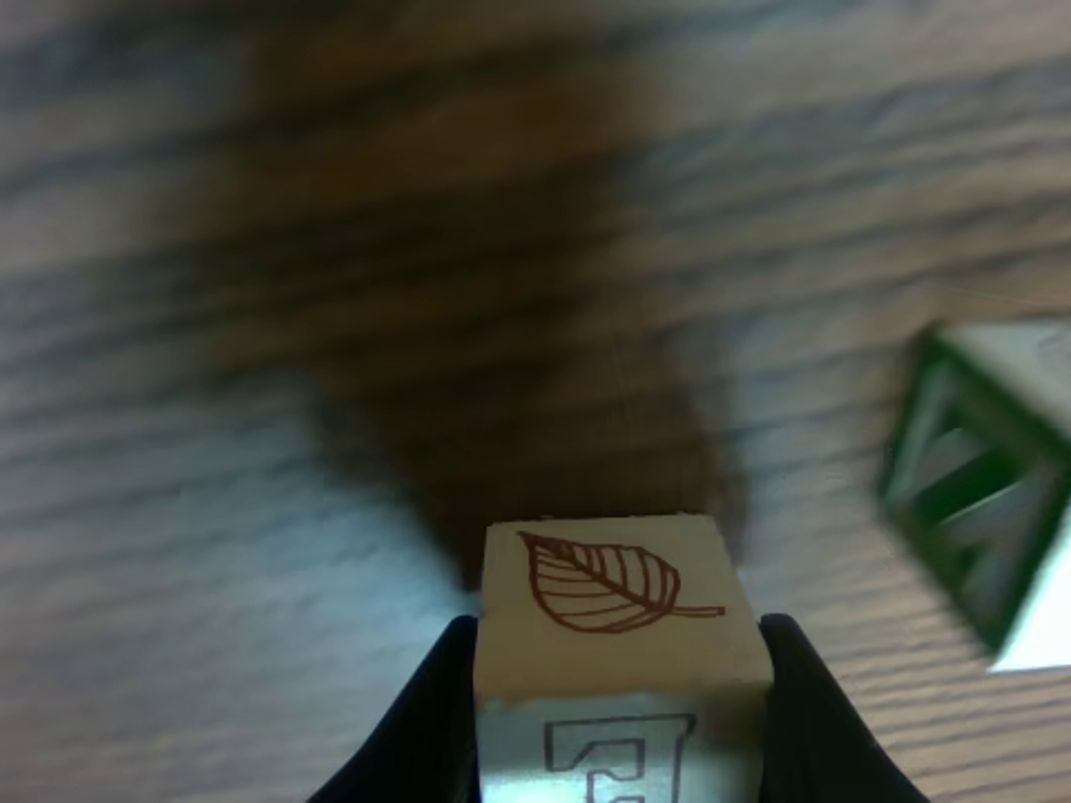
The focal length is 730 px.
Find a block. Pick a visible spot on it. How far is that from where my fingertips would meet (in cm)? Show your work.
Where the fingertips would meet: at (604, 659), depth: about 9.5 cm
Block: at (621, 654), depth: about 7.4 cm
Forward = object depth - fingertip depth = 7.4 - 9.5 = -2.1 cm
Right of the fingertips: about 0.2 cm
Down from the fingertips: about -0.8 cm
Total distance = sqrt(forward^2 + right^2 + down^2) = sqrt((-2.1)^2 + 0.2^2 + (-0.8)^2) = 2.3 cm
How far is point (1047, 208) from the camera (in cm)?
8.6
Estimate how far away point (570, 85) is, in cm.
7.1
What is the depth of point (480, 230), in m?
0.077
